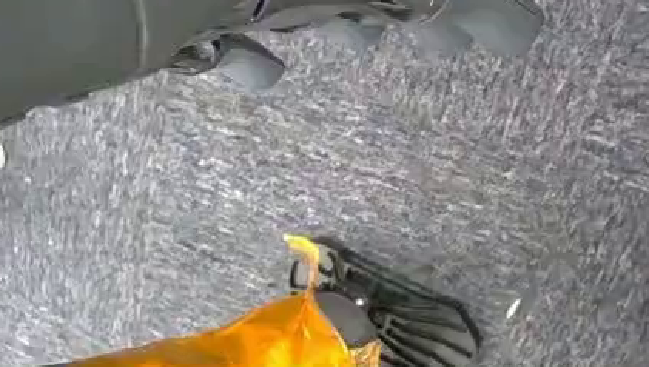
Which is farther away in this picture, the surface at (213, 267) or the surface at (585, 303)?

The surface at (213, 267)

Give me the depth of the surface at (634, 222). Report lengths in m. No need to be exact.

0.61 m

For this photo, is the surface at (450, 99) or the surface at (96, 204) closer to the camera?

The surface at (450, 99)

